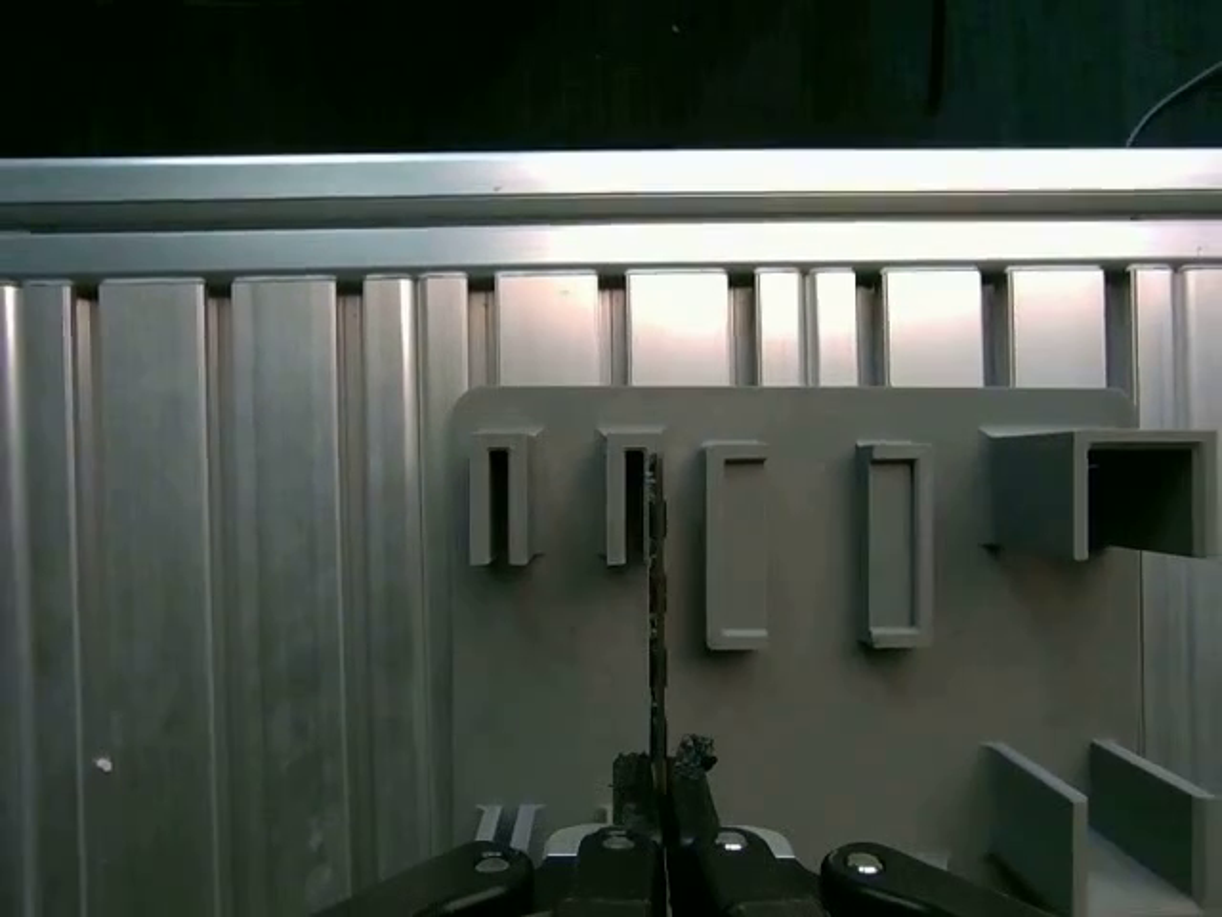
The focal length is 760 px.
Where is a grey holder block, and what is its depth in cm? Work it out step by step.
Pixel: (892, 469)
Edge pixels: (895, 442), (895, 648)
Size in pixels = 648 - 442 = 206 px
Real size: about 5.8 cm
Depth = focal length * real size / size in pixels = 760 * 5.8 / 206 = 21.4 cm
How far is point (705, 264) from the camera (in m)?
0.229
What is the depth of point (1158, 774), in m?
0.204
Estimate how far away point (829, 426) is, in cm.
22.3
